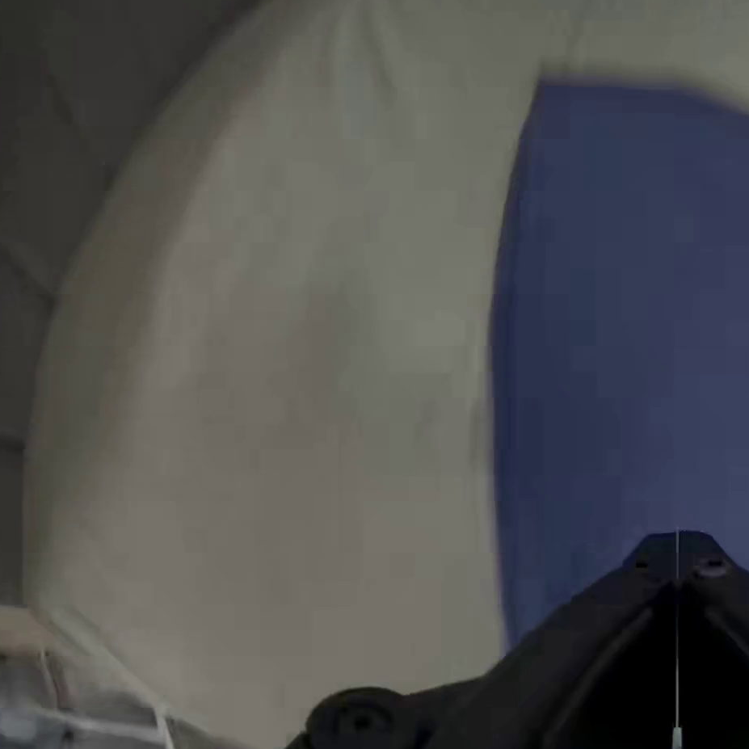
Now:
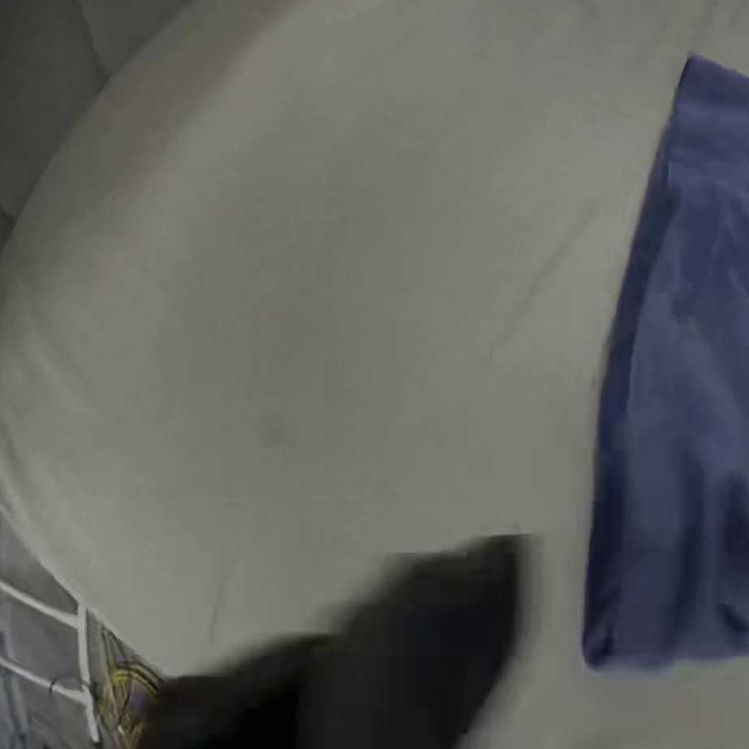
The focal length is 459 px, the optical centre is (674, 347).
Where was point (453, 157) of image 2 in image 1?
[329, 346]
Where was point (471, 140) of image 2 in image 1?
[339, 326]
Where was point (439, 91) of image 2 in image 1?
[304, 277]
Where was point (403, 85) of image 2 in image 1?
[276, 276]
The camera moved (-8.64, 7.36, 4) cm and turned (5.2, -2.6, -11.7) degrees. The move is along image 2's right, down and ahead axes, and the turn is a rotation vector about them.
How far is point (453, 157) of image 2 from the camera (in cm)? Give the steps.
In image 1: (329, 346)
Lens distortion: too large to triangulate
Depth by eye ≈ 19.8 cm
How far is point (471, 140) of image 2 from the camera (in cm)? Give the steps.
In image 1: (339, 326)
Lens distortion: too large to triangulate
Depth by eye ≈ 20.5 cm
